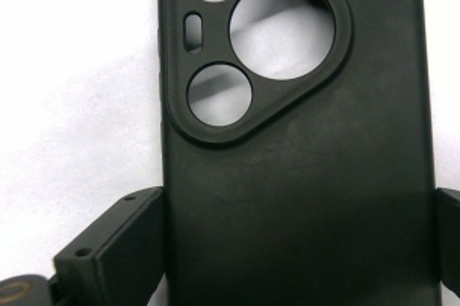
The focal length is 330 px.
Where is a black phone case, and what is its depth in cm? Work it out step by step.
Location: (303, 274)
Opposite edges: (165, 184), (433, 179)
Span in the image = √((433 − 165)² + (184 − 179)²) = 268 px
True span ≈ 6.8 cm
Distance from the camera = focal length × true span / span in the image = 330 × 6.8 / 268 = 8.4 cm
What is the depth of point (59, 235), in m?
0.10
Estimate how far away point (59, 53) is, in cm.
10.2
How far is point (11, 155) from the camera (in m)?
0.10
